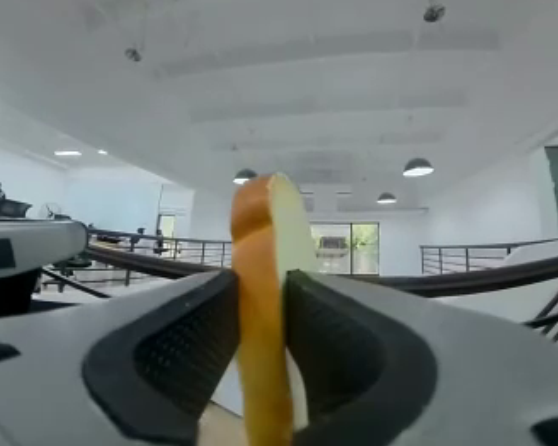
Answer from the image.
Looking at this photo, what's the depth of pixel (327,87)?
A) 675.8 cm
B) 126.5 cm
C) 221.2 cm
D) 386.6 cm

D

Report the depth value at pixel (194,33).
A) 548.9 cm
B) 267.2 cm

B

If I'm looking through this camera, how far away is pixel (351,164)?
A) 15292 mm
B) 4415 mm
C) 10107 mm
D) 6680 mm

D

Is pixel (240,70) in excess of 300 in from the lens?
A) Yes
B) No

B

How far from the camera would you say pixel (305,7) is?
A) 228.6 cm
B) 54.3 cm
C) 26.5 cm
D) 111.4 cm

A

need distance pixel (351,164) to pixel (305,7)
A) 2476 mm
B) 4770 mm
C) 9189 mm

B

